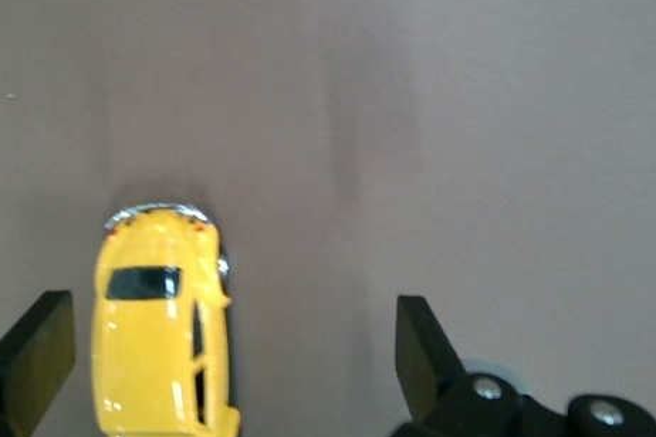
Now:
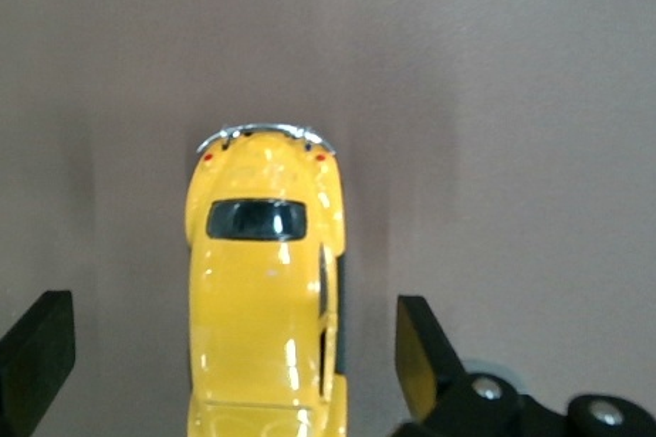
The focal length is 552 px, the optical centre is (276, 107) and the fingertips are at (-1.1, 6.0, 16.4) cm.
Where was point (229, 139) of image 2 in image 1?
[131, 218]
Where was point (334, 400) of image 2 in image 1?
[219, 428]
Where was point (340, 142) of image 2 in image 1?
[226, 214]
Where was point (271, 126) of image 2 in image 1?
[167, 206]
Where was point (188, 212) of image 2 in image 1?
[97, 277]
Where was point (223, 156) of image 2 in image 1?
[125, 232]
